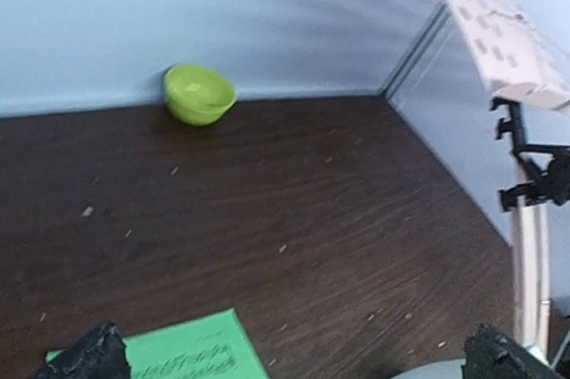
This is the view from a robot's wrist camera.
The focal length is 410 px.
**The gripper should point straight at the green sheet located at (197, 371). How far must it move in each in-plane direction? Measure in mm. No need to be exact. Answer in JSON. Positive means right and down.**
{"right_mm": -99, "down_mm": 276}

**In the direction the gripper is pointing, how far off is the green sheet located at (197, 371)? Measure in mm. No need to be exact. Answer in JSON.**
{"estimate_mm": 172}

